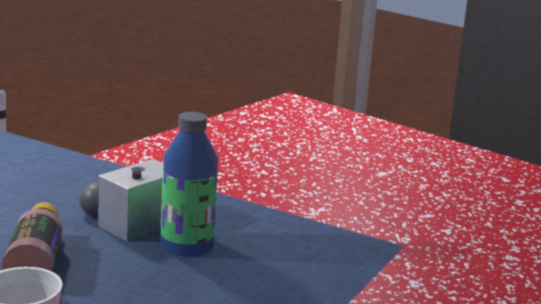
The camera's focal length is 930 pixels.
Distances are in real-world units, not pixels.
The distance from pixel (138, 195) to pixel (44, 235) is 126 mm.
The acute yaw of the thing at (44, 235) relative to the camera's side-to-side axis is 85 degrees.
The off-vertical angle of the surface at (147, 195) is 0 degrees.
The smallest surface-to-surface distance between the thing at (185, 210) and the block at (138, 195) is 19 mm.
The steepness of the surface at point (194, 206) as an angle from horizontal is 90 degrees.
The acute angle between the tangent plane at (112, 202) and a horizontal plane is 90 degrees.
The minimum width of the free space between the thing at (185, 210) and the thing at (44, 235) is 104 mm.
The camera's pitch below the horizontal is 21 degrees.
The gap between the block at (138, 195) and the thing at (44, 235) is 48 mm.
